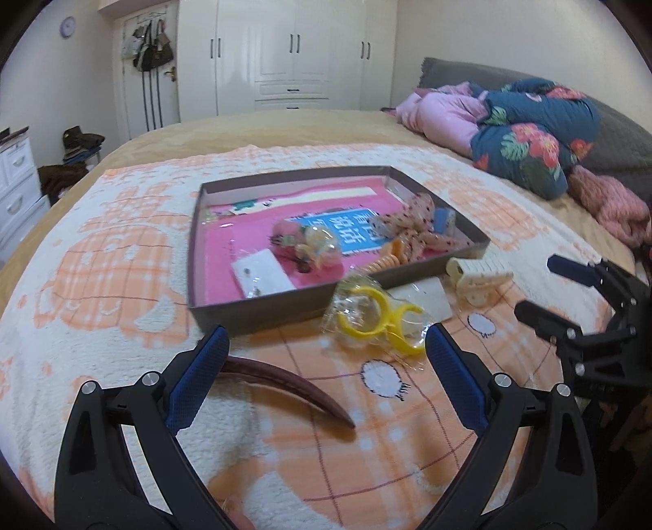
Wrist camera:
> For the spot at pixel (498, 380) and the spot at pixel (396, 91), whose distance to the camera is larger?
The spot at pixel (396, 91).
> Calculate the distance from the spot at pixel (148, 398) to the spot at pixel (347, 306).
Around 13.2 centimetres.
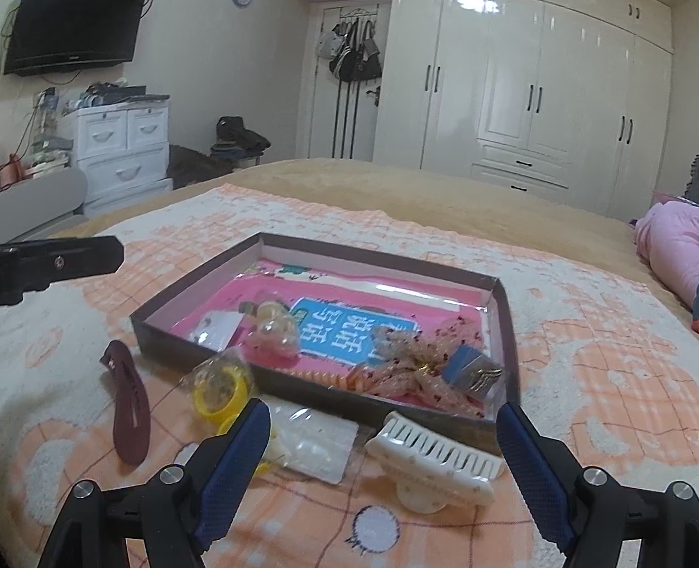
> For the spot at pixel (622, 506) and the spot at pixel (437, 356), whose distance to the camera is larger?
The spot at pixel (437, 356).
> Calculate the distance from the spot at pixel (247, 170) to the spot at pixel (515, 51).
Around 222.7 centimetres.
